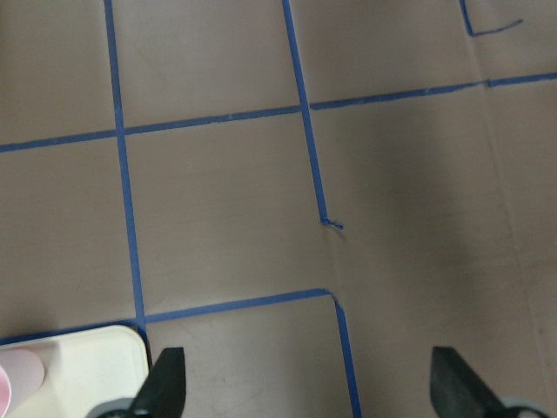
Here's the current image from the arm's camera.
fingertip plane to the white cup: 25.0 cm
lateral gap to the white cup: 28.9 cm to the left
